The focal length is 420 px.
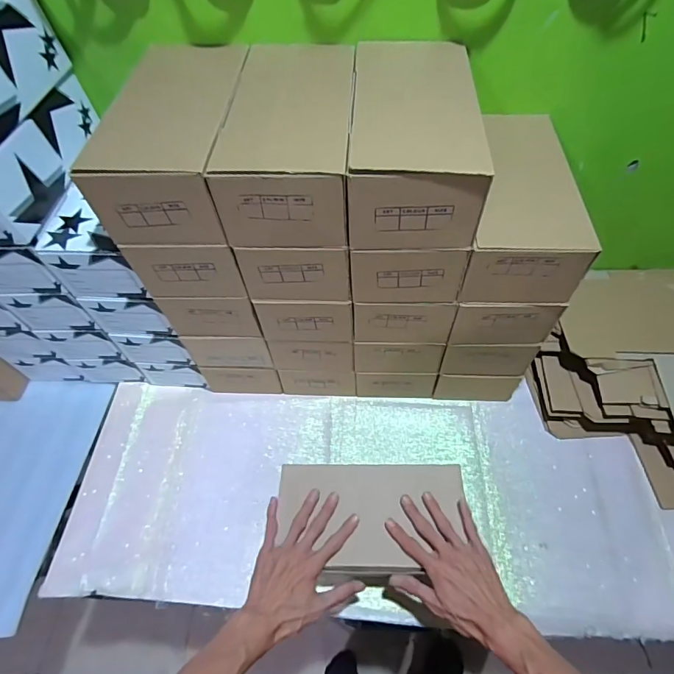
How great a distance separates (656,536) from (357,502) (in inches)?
18.97

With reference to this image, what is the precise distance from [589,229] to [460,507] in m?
0.397

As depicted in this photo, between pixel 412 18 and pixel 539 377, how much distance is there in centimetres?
60.3

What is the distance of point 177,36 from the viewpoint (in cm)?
56.0

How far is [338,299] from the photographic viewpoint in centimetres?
56.4

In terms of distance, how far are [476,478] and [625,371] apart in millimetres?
303

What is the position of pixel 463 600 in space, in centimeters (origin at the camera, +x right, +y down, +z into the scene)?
(15.4, 32.2, 51.4)

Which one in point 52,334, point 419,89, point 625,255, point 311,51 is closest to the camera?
point 419,89

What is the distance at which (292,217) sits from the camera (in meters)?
0.451

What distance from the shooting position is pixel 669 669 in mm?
1160

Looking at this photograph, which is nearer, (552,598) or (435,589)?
(435,589)

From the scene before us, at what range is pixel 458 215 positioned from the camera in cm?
43.7

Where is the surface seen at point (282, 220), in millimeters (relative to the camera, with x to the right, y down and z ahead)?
(-59, -126, 457)

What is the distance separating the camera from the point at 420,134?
43.6 cm

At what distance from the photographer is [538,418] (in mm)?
778

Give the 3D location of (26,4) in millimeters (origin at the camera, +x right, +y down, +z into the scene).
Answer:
(-382, -408, 517)

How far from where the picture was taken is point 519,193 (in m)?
0.516

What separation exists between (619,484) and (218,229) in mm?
747

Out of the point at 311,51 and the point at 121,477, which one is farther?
the point at 121,477

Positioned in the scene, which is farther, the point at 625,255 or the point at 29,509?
the point at 625,255

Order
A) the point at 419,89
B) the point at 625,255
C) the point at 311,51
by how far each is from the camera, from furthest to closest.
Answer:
the point at 625,255 > the point at 311,51 > the point at 419,89

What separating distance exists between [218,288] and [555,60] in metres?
0.538

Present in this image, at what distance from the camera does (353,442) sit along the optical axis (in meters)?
0.766
